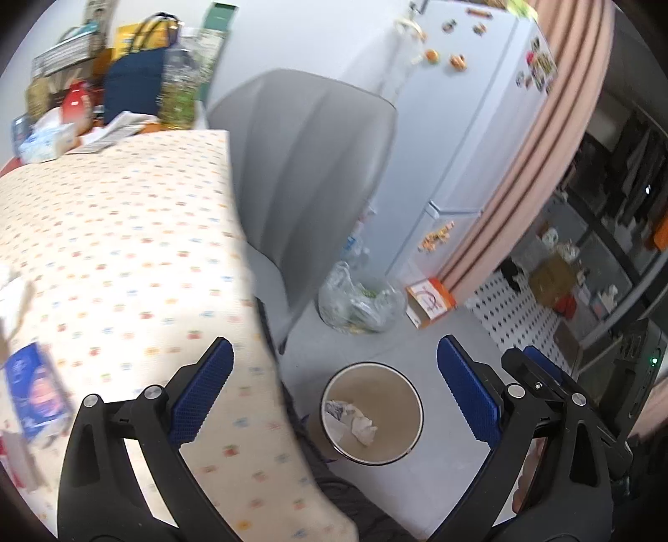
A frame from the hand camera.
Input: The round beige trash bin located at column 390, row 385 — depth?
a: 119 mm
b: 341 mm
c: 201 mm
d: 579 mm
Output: d
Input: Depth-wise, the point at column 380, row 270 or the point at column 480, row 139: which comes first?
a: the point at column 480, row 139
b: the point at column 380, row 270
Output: a
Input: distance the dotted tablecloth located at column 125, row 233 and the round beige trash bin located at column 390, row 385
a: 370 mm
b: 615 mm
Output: b
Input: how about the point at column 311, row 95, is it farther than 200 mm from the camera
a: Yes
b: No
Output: a
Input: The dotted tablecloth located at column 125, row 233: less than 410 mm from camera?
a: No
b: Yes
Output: b
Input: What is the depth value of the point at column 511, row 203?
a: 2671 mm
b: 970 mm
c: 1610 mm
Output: b
